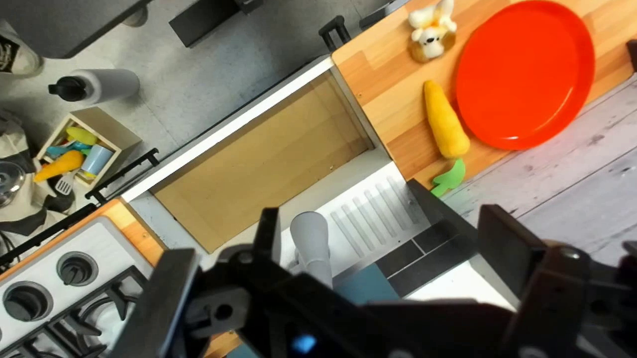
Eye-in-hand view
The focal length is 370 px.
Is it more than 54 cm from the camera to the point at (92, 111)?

yep

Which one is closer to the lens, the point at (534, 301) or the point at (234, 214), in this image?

point at (534, 301)

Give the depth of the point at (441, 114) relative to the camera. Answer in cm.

45.7

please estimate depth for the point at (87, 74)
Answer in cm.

74.6

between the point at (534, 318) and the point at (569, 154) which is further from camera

point at (569, 154)

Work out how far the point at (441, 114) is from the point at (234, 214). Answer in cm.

35.5

